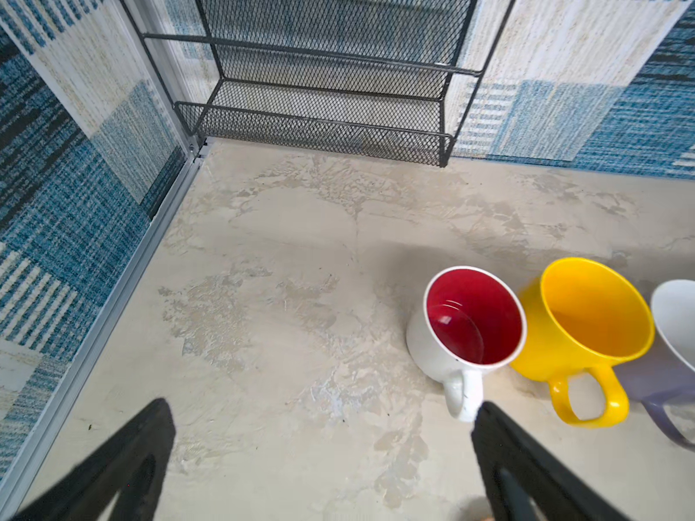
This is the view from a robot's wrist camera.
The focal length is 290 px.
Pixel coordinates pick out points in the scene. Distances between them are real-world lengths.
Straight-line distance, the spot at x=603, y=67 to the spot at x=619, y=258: 23cm.
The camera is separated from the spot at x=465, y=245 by 39cm.
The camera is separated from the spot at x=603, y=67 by 38cm.
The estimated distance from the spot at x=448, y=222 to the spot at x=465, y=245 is 4cm.
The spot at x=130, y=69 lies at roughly 37cm from the camera.
